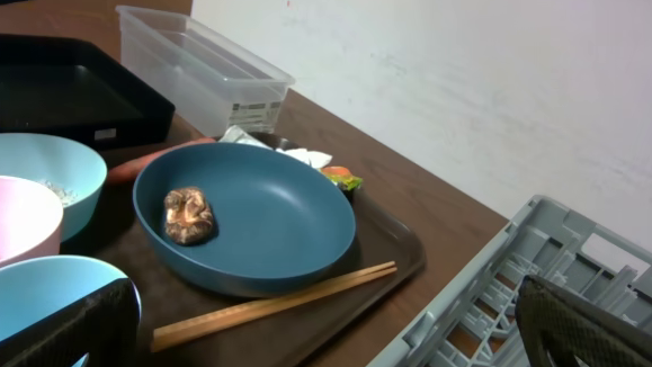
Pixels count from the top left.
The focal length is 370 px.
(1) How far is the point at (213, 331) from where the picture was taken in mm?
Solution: about 268 millimetres
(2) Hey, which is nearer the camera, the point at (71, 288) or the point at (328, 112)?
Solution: the point at (71, 288)
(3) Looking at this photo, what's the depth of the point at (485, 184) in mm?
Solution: about 601 millimetres
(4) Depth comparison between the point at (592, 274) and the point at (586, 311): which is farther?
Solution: the point at (592, 274)
